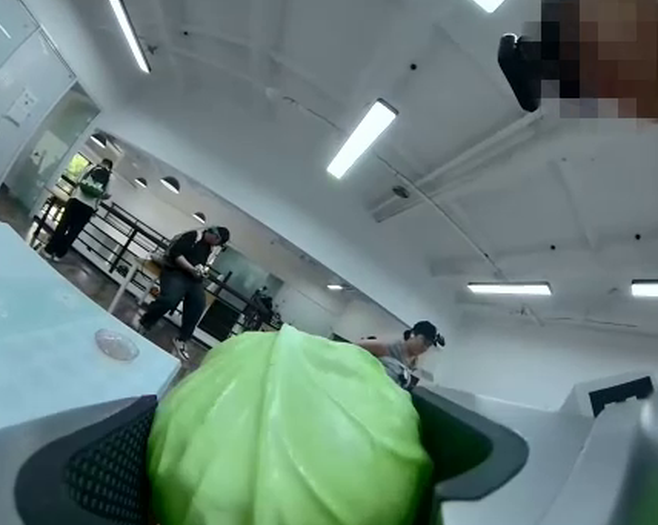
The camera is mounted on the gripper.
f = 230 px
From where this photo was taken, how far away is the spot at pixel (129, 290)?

~2.67 m

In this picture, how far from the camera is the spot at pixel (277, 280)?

~5.44 m

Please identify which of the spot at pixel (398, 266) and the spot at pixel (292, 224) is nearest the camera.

The spot at pixel (292, 224)

